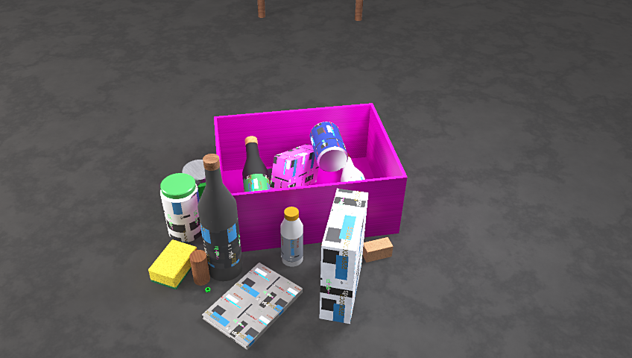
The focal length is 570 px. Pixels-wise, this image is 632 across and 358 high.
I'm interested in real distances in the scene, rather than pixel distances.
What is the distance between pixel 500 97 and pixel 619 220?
579 millimetres

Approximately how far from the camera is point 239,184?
146.0 cm

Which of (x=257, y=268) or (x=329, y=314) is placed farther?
(x=257, y=268)

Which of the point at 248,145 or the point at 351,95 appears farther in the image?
the point at 351,95

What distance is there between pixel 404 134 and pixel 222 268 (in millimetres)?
711

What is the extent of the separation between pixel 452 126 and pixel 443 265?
557mm

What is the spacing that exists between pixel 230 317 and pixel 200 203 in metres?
0.234

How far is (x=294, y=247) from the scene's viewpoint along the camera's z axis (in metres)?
1.216

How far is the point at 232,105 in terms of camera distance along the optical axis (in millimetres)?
1752

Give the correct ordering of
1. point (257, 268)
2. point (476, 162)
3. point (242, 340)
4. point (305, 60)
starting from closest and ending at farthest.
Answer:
point (242, 340)
point (257, 268)
point (476, 162)
point (305, 60)

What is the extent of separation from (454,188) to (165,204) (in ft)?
2.359

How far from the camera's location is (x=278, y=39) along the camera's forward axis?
6.884ft

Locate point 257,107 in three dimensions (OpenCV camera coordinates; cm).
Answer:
(-17.9, -22.0, 174.7)

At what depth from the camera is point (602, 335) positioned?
1126 mm

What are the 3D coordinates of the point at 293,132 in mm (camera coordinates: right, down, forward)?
(-58, -119, 1461)

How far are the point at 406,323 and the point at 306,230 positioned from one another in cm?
29.8

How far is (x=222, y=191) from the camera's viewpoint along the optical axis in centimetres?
109.3

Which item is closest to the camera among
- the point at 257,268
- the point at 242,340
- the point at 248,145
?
the point at 242,340

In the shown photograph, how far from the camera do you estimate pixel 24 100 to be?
5.770ft

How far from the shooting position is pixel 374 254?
125.6cm

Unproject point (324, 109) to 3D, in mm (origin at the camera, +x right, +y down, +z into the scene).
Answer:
(21, -175, 1433)

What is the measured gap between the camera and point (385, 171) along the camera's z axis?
1.372 m

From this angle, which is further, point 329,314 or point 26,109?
point 26,109
